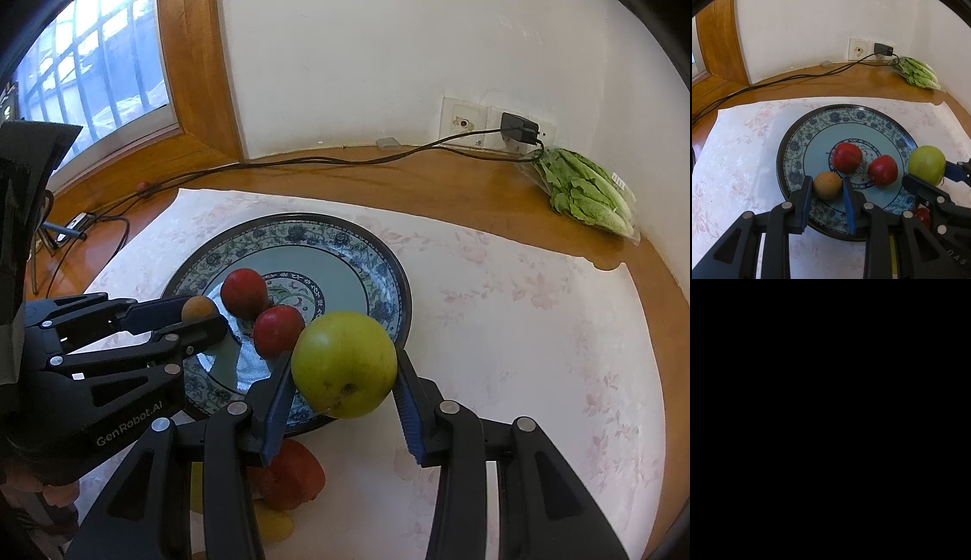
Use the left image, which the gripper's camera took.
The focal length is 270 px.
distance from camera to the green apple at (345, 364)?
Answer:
~0.091 m
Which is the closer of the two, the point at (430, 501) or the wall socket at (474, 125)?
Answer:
the point at (430, 501)
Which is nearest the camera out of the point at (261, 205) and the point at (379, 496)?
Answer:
the point at (379, 496)
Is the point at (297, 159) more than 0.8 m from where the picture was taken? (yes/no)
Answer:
no
